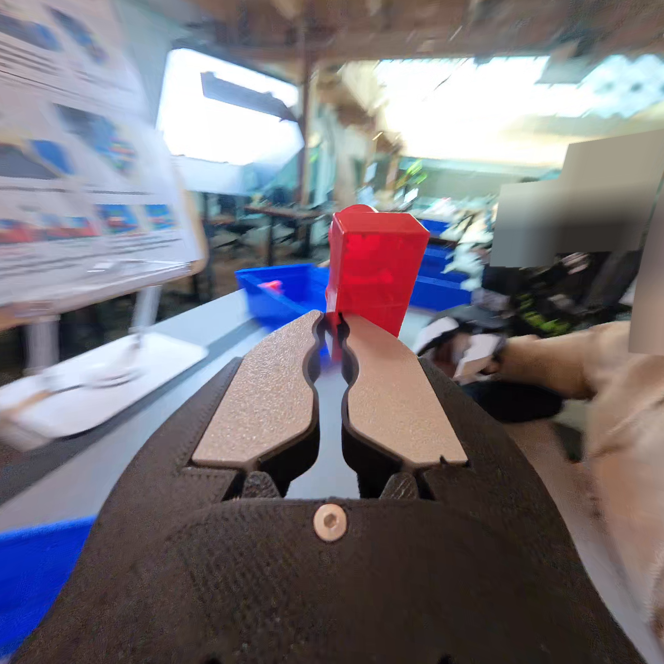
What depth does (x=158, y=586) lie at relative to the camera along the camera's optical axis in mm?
42

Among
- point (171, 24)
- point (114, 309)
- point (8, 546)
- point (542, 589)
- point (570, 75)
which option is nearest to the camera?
point (542, 589)

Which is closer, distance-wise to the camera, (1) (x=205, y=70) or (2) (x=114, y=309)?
(1) (x=205, y=70)

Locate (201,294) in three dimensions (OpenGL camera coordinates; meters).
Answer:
(-1.253, 0.357, -2.674)

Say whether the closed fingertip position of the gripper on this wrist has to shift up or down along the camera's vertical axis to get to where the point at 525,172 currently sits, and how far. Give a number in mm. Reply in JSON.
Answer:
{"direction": "up", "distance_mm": 2673}

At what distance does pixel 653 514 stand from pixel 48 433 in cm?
62.7

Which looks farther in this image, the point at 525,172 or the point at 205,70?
the point at 525,172

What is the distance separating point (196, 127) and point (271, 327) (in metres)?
0.430

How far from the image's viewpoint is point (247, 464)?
63 mm

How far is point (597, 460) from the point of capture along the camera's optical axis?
32.4cm

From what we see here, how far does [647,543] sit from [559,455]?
15.2 cm

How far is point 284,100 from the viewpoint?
1.689 feet

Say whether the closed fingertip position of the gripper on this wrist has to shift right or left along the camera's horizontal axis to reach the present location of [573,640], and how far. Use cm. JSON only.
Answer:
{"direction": "right", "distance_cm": 3.3}

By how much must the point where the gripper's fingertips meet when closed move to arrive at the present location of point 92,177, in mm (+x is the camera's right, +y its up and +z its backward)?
(-290, 178, -193)

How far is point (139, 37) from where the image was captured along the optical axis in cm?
369.6

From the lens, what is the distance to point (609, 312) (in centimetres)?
75.5

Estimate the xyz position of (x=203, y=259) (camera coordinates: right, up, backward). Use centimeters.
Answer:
(-22.8, 12.9, -49.5)

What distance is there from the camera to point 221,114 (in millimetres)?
532

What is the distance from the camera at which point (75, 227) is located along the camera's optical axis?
0.319m

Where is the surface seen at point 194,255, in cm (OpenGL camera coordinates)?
(-23.5, 13.1, -47.7)

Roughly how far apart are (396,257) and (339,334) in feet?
0.134

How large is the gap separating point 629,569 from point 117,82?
2.600 ft

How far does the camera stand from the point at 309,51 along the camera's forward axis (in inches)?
172.12

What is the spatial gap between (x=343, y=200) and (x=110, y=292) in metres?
1.068

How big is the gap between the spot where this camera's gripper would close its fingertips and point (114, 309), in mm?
2566

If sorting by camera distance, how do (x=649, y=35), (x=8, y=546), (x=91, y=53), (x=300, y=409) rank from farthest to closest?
(x=649, y=35)
(x=91, y=53)
(x=8, y=546)
(x=300, y=409)

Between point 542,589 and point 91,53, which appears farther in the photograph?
point 91,53
